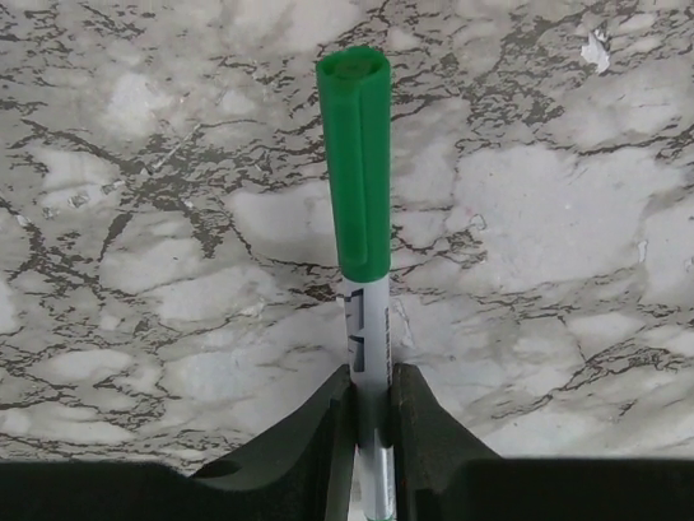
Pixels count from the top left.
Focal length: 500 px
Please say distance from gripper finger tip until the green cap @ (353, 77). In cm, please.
approximately 9.2cm

